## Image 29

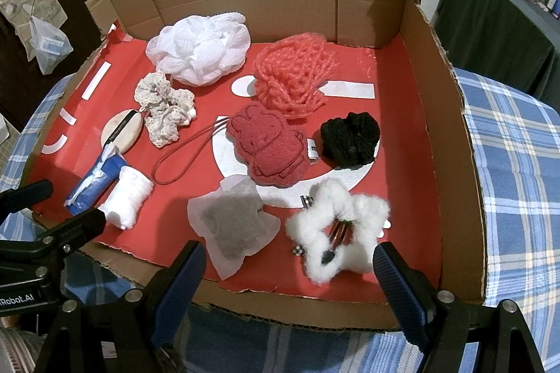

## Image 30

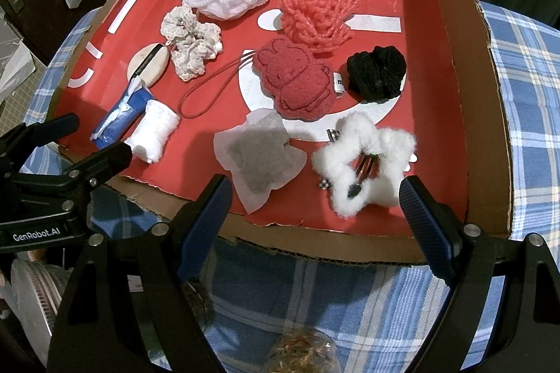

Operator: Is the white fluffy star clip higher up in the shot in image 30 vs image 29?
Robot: Yes
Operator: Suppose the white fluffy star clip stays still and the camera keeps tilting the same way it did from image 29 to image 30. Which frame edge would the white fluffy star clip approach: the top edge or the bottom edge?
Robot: The top edge
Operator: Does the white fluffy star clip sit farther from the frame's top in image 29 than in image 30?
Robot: Yes
